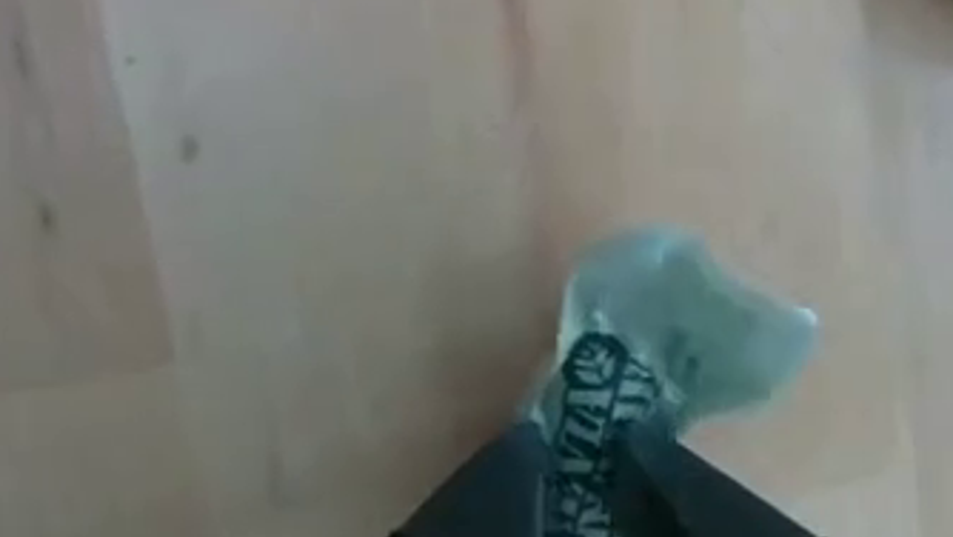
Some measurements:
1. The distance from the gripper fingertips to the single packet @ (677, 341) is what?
Roughly 0.018 metres.
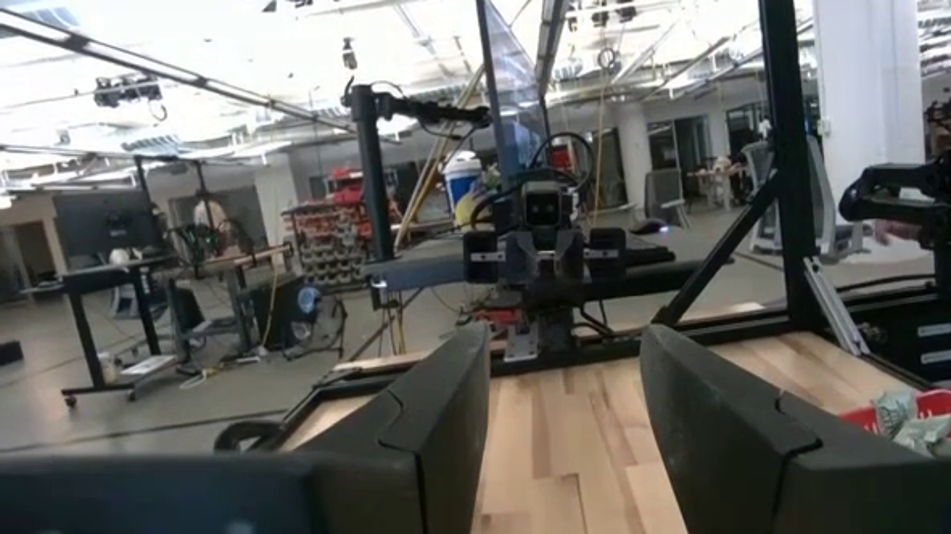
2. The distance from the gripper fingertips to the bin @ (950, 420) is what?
Roughly 0.362 metres.
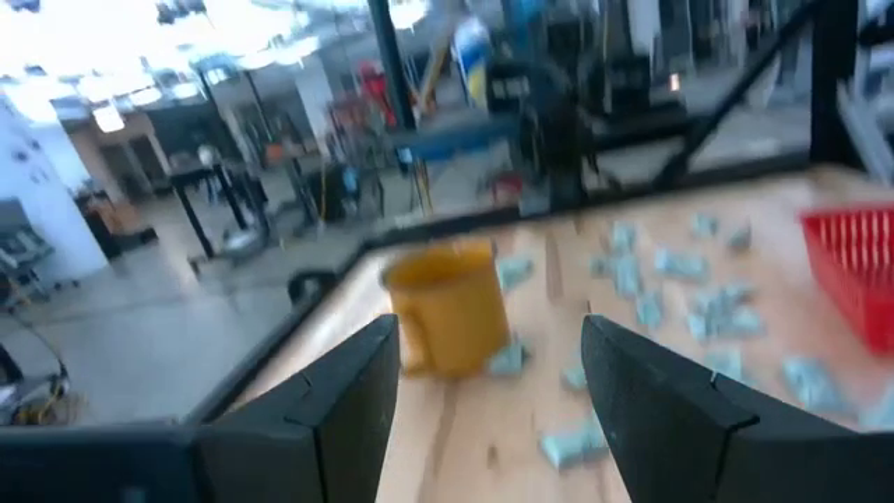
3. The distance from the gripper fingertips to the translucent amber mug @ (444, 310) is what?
Roughly 0.252 metres.
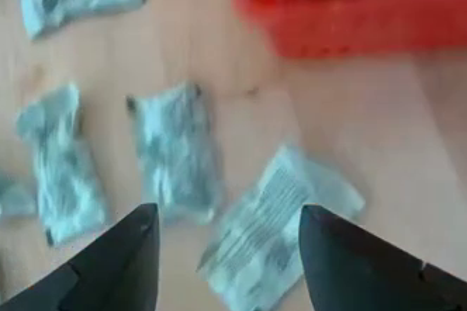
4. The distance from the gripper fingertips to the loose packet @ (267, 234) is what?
Roughly 0.054 metres.
